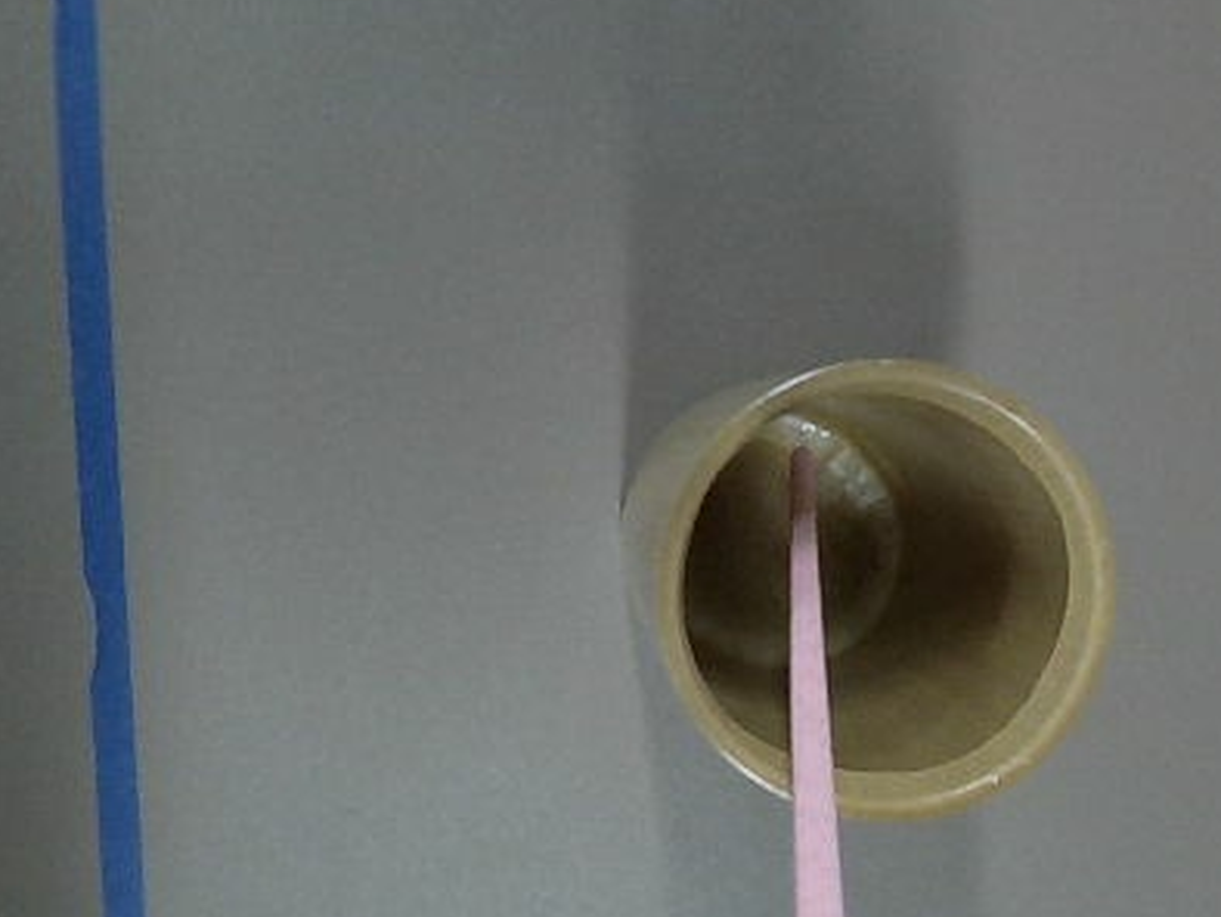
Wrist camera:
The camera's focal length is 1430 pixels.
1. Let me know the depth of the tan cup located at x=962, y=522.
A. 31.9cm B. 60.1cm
A
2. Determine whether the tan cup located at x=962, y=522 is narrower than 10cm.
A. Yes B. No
A
